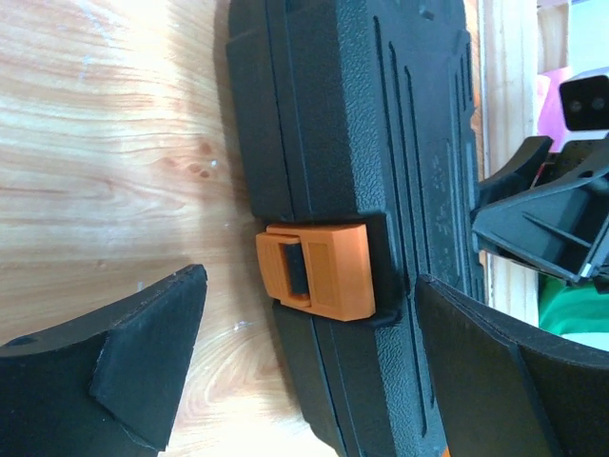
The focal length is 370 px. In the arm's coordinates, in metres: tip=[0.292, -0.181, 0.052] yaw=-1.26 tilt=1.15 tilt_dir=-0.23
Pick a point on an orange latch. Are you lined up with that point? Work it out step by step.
Orange latch: pixel (337, 290)
Spot straight below the gripper: (308, 278)
Gap right in the picture ~ 0.002 m
Gap up in the picture ~ -0.004 m
Picture right, in the arm's axes = (cos(yaw), sin(yaw)) = (cos(-1.26), sin(-1.26)) = (0.306, -0.952)
Picture up, in the arm's axes = (-sin(yaw), cos(yaw)) = (0.952, 0.306)
Move = gap right * picture right + gap up * picture up = 0.002 * (0.306, -0.952) + (-0.004) * (0.952, 0.306) = (-0.003, -0.003) m
New position = tip + move = (0.292, -0.181) + (-0.003, -0.003) = (0.289, -0.184) m
Length of the move = sqrt((-0.003)**2 + (-0.003)**2) = 0.004 m
Lined up (within 0.02 m)? 0.004 < 0.02, so yes
